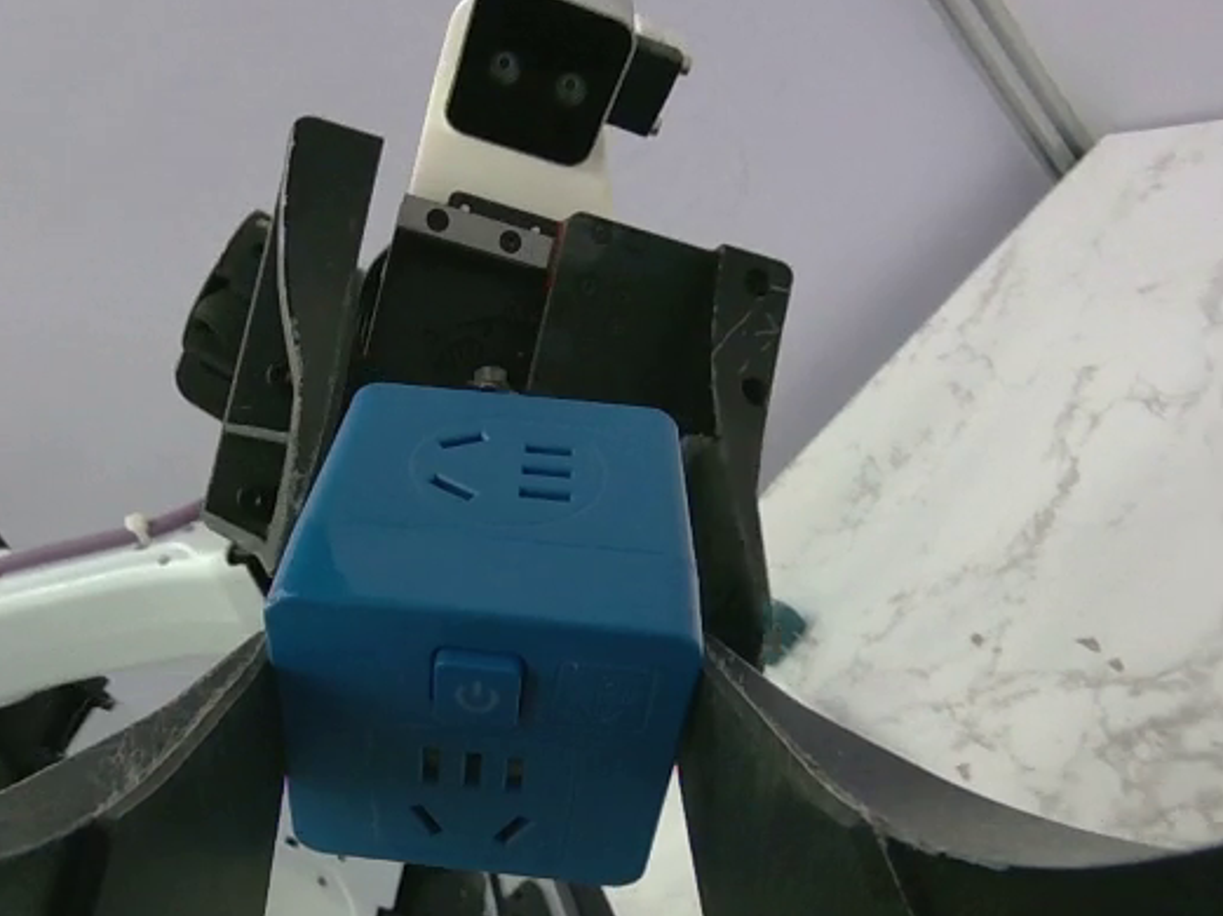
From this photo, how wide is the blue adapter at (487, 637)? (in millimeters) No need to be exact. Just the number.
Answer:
59
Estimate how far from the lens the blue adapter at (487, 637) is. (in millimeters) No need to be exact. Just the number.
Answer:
124
